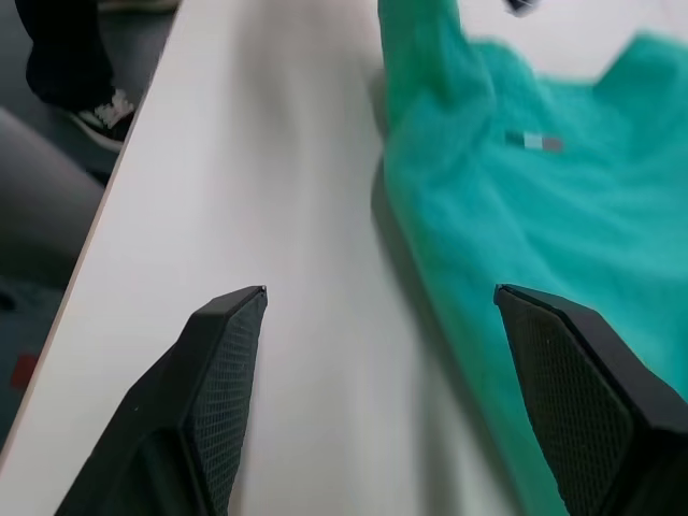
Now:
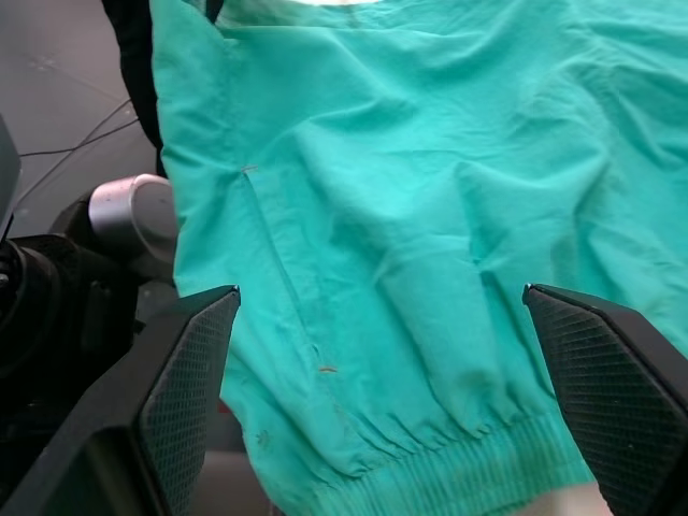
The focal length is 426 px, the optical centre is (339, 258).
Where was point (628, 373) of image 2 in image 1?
on the gripper
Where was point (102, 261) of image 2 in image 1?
out of view
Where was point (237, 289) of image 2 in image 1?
on the gripper
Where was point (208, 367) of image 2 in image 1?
on the gripper
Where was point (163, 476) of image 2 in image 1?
on the gripper
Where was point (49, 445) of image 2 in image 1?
on the gripper
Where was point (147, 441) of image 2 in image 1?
on the gripper
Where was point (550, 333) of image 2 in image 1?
on the gripper
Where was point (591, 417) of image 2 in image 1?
on the gripper
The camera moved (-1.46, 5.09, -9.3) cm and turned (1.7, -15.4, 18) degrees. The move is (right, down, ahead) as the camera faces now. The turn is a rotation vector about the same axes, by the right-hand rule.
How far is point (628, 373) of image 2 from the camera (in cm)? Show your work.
In image 1: it moves with the camera, so can't triangulate
Estimated depth ≈ 6.8 cm
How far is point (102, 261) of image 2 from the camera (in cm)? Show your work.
In image 1: out of view, so can't triangulate
Estimated depth ≈ 31.6 cm
